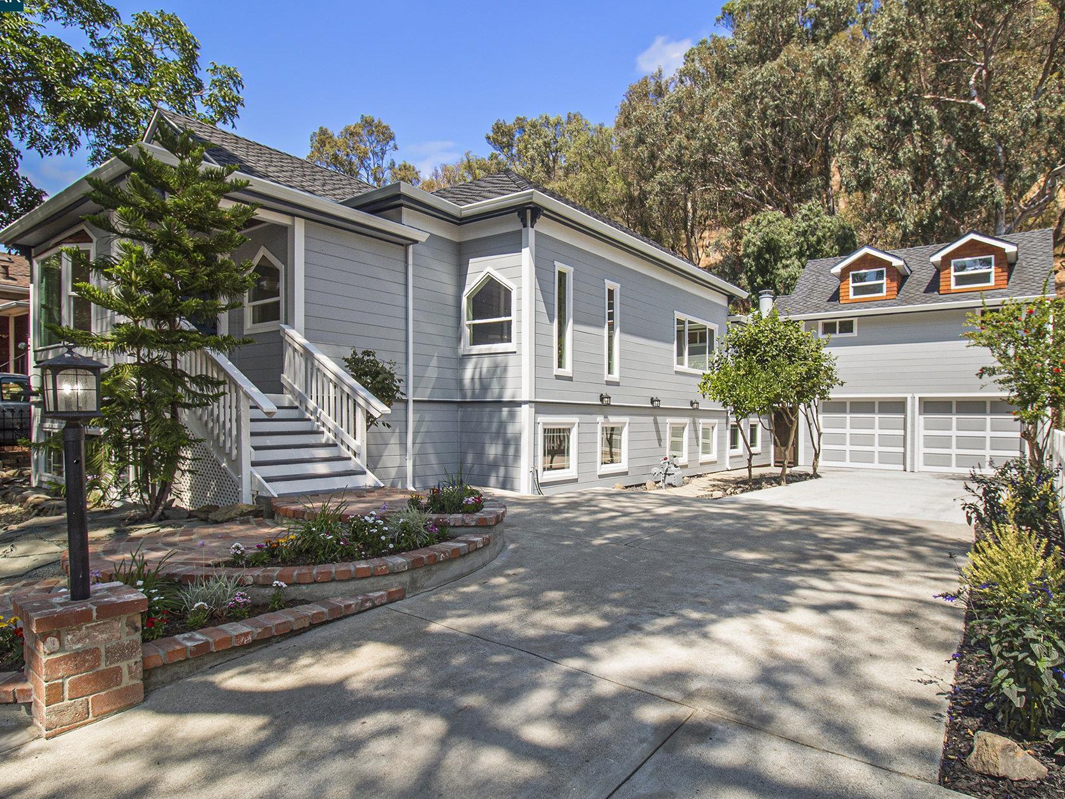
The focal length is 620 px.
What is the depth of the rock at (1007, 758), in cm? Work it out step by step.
Edge pixels: (972, 750), (1048, 772)
Real size ≈ 30.1 cm
Size in the image = sqrt((1048 - 972)^2 + (772 - 750)^2) = 79 px
Distance from the camera = focal length * real size / size in the image = 620 * 30.1 / 79 = 236.2 cm
